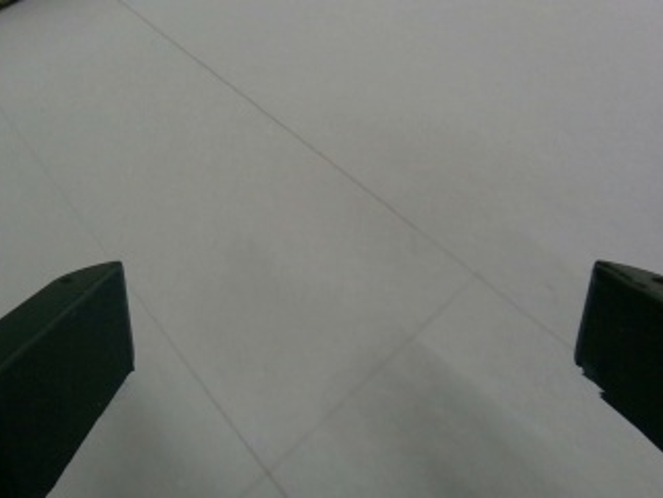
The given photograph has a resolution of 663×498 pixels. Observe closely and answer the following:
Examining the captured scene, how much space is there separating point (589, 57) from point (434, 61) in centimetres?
7.0

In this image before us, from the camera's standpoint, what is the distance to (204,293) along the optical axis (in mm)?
160

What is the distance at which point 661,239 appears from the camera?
0.160 meters

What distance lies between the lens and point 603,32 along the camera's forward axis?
0.727 feet

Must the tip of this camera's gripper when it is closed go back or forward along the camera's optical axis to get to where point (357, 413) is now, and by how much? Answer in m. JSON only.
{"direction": "forward", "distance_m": 0.023}

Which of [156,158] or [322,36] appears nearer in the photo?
[156,158]

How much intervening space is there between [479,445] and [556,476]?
21 millimetres

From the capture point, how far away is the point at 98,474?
0.428 ft

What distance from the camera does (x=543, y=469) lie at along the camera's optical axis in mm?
126

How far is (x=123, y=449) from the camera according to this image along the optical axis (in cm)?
13.4

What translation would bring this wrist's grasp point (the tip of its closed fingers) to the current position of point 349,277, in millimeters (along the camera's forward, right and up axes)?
(48, 3, -4)

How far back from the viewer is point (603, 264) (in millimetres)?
88

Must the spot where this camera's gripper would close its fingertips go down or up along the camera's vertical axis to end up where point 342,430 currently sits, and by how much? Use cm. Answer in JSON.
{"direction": "down", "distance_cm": 4.7}

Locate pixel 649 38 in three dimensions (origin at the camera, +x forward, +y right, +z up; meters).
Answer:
(0.217, 0.148, 0.098)

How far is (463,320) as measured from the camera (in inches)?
5.90

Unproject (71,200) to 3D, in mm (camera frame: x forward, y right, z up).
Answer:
(186, -111, 21)

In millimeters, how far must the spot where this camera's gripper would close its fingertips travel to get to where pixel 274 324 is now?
50

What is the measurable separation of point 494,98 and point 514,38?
0.149 ft

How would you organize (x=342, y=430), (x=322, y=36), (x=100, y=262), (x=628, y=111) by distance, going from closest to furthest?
(x=342, y=430) → (x=100, y=262) → (x=628, y=111) → (x=322, y=36)

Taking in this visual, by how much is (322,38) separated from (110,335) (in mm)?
202

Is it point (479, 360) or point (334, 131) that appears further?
point (334, 131)

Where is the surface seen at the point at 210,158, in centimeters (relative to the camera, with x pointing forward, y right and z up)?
(19.4, -5.3, 3.9)

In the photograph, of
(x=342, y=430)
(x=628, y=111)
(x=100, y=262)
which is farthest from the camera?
(x=628, y=111)

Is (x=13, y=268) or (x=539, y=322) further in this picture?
(x=13, y=268)

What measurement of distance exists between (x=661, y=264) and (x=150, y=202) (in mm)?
190

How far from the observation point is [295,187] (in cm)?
18.3

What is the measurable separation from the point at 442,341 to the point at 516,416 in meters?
0.030
